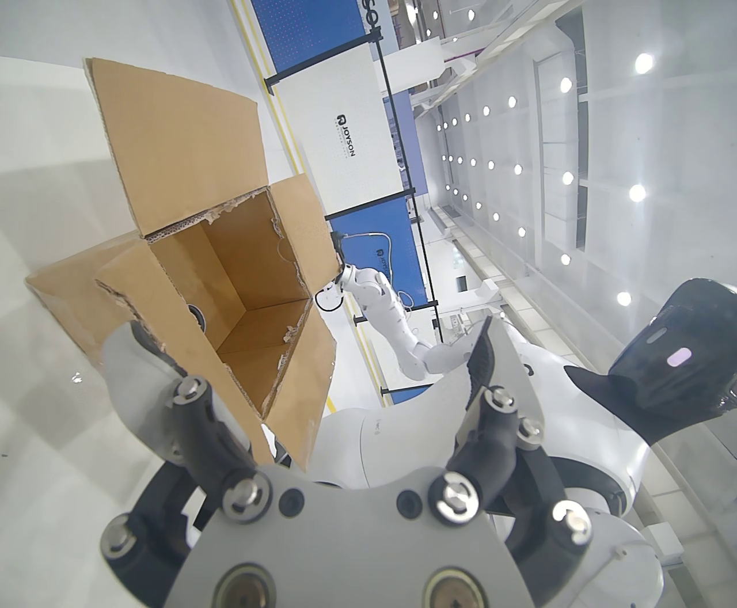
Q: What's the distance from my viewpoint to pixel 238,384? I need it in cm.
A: It's 29.2 cm away.
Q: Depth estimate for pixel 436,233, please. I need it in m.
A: Looks like 6.871 m.
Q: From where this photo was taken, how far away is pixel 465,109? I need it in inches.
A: That's 252.4 in.
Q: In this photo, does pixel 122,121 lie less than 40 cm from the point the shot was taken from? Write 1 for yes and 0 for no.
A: 1
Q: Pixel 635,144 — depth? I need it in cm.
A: Around 340.0 cm.
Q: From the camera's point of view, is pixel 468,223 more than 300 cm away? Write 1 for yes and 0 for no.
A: 1
